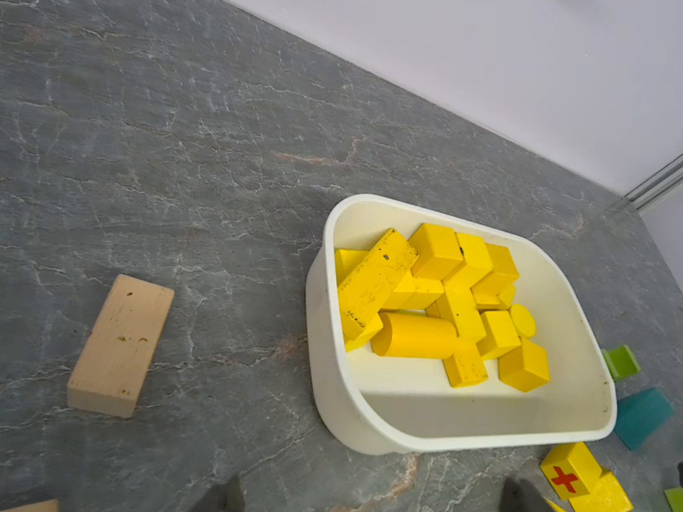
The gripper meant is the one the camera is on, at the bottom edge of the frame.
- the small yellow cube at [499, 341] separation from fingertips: 27.2 cm
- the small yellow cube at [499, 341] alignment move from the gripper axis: 11.3 cm right; 11.6 cm down
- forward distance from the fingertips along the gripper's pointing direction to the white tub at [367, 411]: 9.5 cm
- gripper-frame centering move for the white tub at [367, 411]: 0.3 cm right; 6.6 cm down
